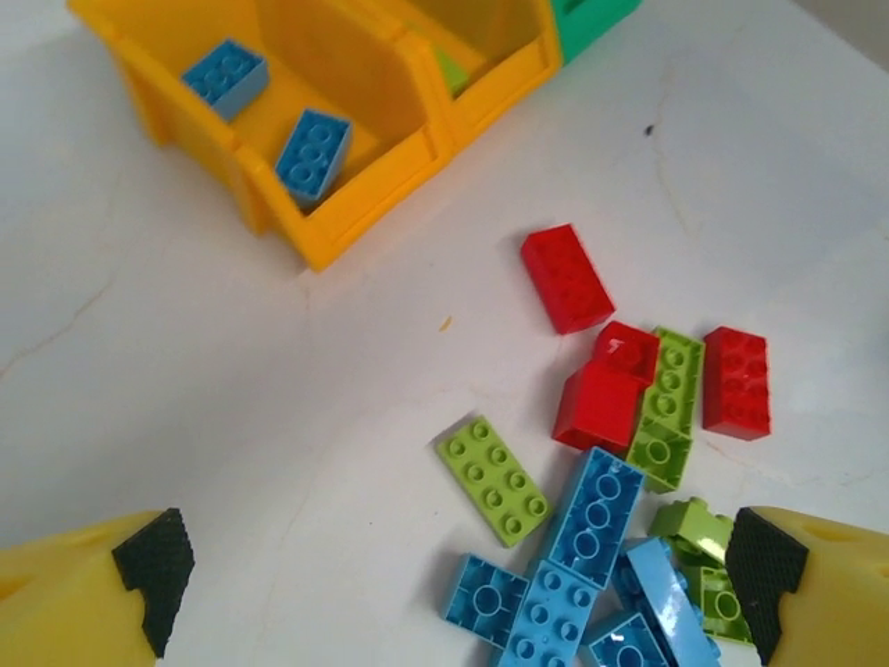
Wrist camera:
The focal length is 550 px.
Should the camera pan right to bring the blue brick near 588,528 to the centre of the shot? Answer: yes
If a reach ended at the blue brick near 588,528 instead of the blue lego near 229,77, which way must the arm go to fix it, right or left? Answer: left
